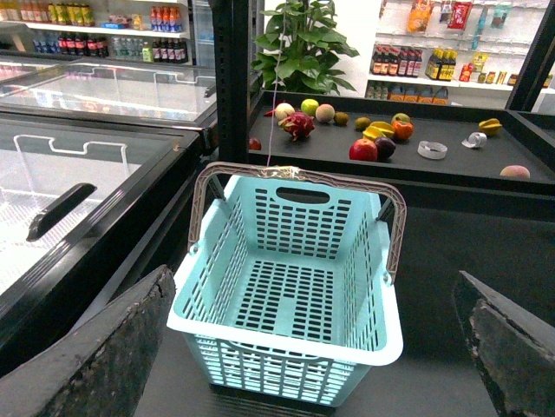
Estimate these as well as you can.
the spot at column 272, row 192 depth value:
69.7 cm
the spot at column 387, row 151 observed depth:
123.5 cm
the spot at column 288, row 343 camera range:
37.5 cm
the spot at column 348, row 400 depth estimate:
51.2 cm
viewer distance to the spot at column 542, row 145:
134.2 cm
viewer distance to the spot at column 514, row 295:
71.5 cm
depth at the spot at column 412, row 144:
140.6 cm
